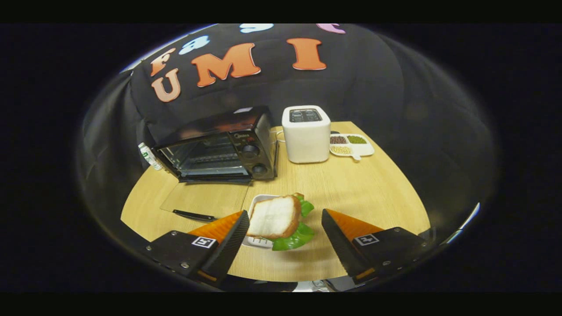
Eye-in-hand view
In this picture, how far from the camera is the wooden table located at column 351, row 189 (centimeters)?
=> It's about 31.5 cm away.
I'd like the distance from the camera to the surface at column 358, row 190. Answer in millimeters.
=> It's 308 mm away.
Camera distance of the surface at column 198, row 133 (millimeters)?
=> 301 mm or so.
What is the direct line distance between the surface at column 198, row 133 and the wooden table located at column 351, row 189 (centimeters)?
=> It comes to 40.5 cm.
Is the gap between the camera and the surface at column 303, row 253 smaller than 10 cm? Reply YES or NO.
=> NO
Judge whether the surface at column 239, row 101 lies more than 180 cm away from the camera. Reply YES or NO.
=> NO
